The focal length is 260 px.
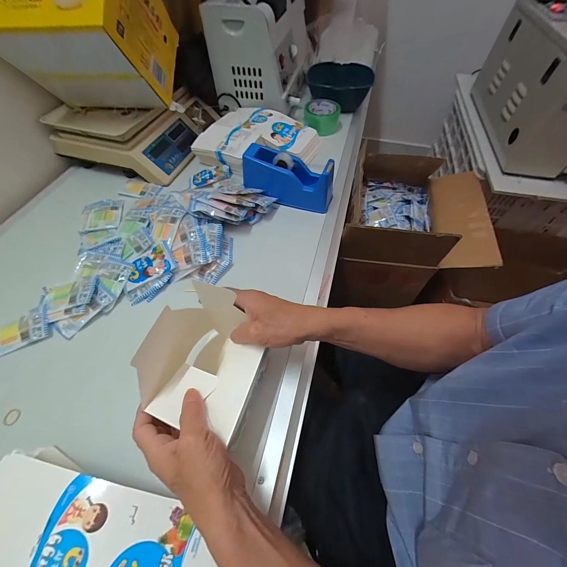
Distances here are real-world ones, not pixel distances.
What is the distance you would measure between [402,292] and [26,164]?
43.36 inches

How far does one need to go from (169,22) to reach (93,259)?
558 millimetres

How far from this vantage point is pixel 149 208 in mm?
562

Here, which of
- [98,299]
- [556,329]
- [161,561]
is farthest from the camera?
[98,299]

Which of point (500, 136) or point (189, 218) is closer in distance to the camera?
point (189, 218)

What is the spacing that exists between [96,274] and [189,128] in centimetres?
49.9

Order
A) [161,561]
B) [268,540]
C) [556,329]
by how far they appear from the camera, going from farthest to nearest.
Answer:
[161,561] → [268,540] → [556,329]

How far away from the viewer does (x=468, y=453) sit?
230 millimetres

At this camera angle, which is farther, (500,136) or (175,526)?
(500,136)

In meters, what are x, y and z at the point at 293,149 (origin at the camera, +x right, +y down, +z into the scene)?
(0.026, -0.343, 0.659)

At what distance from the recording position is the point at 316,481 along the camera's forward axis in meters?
0.371

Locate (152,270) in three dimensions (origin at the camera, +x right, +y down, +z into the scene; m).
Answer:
(-0.239, -0.024, 0.470)

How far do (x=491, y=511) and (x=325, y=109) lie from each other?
951 millimetres

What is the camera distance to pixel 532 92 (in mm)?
675

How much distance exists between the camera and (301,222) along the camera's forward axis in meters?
0.606

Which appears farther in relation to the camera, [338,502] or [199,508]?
[338,502]

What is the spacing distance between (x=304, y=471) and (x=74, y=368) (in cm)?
43.7

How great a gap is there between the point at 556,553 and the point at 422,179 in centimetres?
93.1

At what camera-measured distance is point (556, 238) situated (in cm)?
90.2

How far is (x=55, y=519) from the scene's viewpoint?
268 millimetres

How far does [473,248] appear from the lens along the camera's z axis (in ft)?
2.112

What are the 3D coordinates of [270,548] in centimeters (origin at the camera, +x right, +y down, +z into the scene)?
(-1.2, 23.5, 23.0)

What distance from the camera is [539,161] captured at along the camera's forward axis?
0.690 meters
